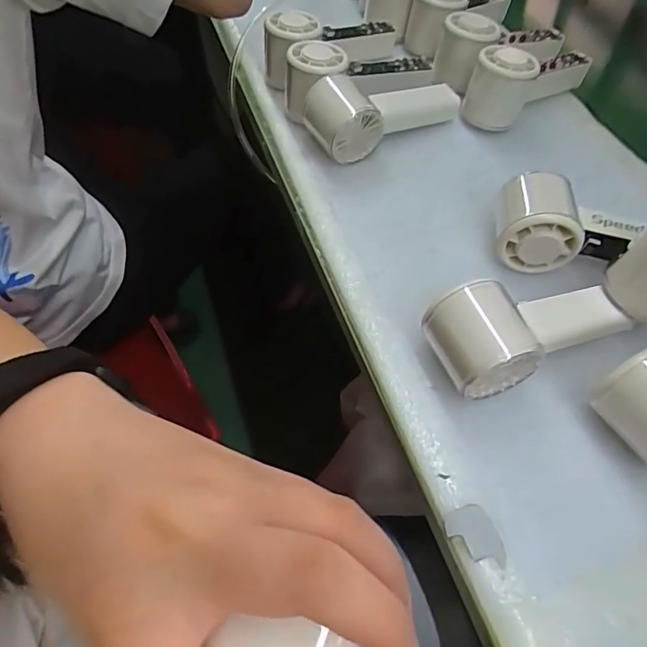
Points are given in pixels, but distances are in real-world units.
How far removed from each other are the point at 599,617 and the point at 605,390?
4.69 inches

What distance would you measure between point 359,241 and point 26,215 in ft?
1.022

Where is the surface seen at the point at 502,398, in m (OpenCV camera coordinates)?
(0.115, 0.048, 0.313)

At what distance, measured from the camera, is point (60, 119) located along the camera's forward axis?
1.060m

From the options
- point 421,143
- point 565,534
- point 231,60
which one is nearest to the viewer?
point 565,534

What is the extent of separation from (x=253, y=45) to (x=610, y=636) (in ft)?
2.096

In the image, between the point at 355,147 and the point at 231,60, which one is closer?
the point at 355,147

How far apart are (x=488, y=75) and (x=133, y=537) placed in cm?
48.2

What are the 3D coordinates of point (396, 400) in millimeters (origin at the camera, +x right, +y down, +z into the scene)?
(49, 51, 321)

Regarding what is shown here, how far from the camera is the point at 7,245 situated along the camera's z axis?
1.474 feet

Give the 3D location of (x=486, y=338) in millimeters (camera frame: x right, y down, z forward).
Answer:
(95, 9, 281)

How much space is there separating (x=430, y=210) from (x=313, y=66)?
0.554 feet

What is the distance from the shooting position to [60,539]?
0.138 m

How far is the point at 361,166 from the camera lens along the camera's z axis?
454 mm

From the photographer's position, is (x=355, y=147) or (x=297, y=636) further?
(x=355, y=147)

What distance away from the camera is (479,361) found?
0.279m

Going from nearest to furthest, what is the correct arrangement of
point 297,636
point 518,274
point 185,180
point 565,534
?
point 297,636, point 565,534, point 518,274, point 185,180

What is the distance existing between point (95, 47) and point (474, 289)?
112.4 centimetres

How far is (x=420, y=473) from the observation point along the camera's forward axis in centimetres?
29.3

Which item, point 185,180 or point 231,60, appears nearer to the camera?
point 231,60

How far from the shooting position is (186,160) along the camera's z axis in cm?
104.3

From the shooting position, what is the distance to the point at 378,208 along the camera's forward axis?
16.67 inches

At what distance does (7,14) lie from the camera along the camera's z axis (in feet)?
1.226
